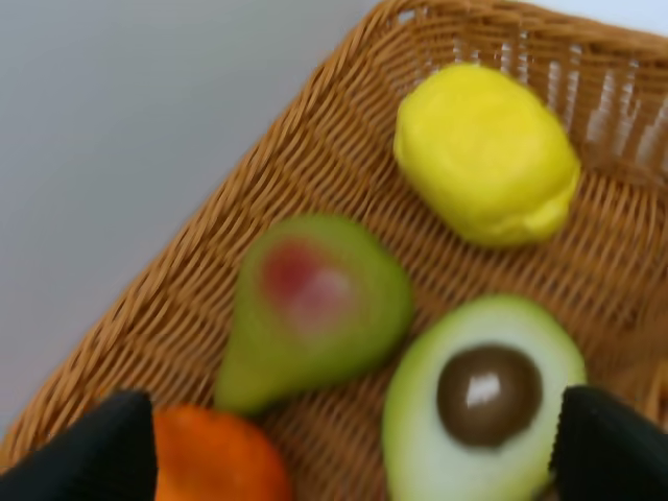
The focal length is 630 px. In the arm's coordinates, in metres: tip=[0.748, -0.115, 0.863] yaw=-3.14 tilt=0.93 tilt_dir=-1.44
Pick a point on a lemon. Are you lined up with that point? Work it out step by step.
Lemon: pixel (485, 156)
Where the gripper would land if lowered straight down: (399, 487)
Gap right in the picture ≈ 0.038 m
Gap up in the picture ≈ 0.105 m
Picture right, in the arm's axes = (cos(yaw), sin(yaw)) = (cos(-3.14), sin(-3.14)) = (-1.000, -0.002)
Picture up, in the arm's axes = (-sin(yaw), cos(yaw)) = (0.002, -1.000)
Move = gap right × picture right + gap up × picture up = 0.038 × (-1.000, -0.002) + 0.105 × (0.002, -1.000) = (-0.038, -0.105) m
Target = tip + move = (0.748, -0.115) + (-0.038, -0.105) = (0.710, -0.220) m
Length of the move = √((-0.038)² + (-0.105)²) = 0.112 m
Lined up (within 0.02 m)? 0.112 ≥ 0.02, so no
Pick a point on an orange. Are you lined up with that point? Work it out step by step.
Orange: pixel (214, 459)
Where the gripper would land if lowered straight down: (399, 487)
Gap right in the picture ≈ -0.060 m
Gap up in the picture ≈ 0.010 m
Picture right, in the arm's axes = (cos(yaw), sin(yaw)) = (cos(-3.14), sin(-3.14)) = (-1.000, -0.002)
Picture up, in the arm's axes = (-sin(yaw), cos(yaw)) = (0.002, -1.000)
Move = gap right × picture right + gap up × picture up = -0.060 × (-1.000, -0.002) + 0.010 × (0.002, -1.000) = (0.060, -0.010) m
Target = tip + move = (0.748, -0.115) + (0.060, -0.010) = (0.808, -0.125) m
Length of the move = √(0.060² + (-0.010)²) = 0.061 m
Lined up (within 0.02 m)? 0.061 ≥ 0.02, so no
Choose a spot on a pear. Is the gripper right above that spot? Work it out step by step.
Pear: pixel (314, 307)
Where the gripper would land if lowered straight down: (399, 487)
Gap right in the picture ≈ -0.023 m
Gap up in the picture ≈ 0.053 m
Picture right, in the arm's axes = (cos(yaw), sin(yaw)) = (cos(-3.14), sin(-3.14)) = (-1.000, -0.002)
Picture up, in the arm's axes = (-sin(yaw), cos(yaw)) = (0.002, -1.000)
Move = gap right × picture right + gap up × picture up = -0.023 × (-1.000, -0.002) + 0.053 × (0.002, -1.000) = (0.023, -0.053) m
Target = tip + move = (0.748, -0.115) + (0.023, -0.053) = (0.771, -0.168) m
Length of the move = √(0.023² + (-0.053)²) = 0.058 m
Lined up (within 0.02 m)? 0.058 ≥ 0.02, so no
